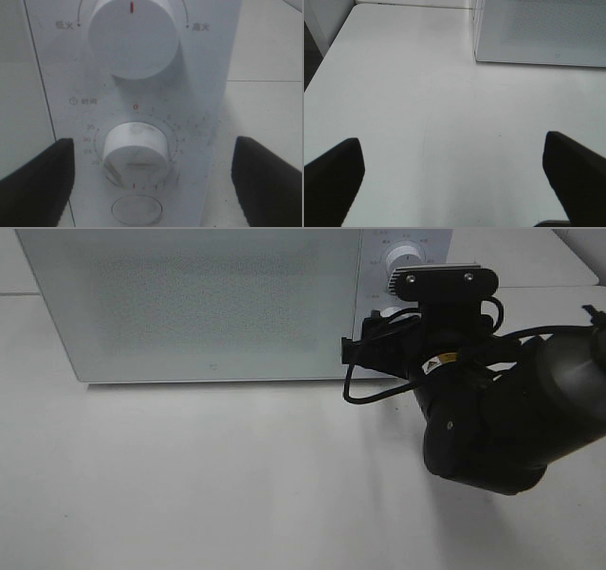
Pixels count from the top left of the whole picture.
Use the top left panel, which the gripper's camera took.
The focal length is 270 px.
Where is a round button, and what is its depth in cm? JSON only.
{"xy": [138, 211], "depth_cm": 19.5}
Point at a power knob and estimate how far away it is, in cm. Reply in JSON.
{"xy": [132, 31], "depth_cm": 10.7}
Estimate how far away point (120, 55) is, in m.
0.112
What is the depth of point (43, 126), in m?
0.153
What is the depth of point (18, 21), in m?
0.122
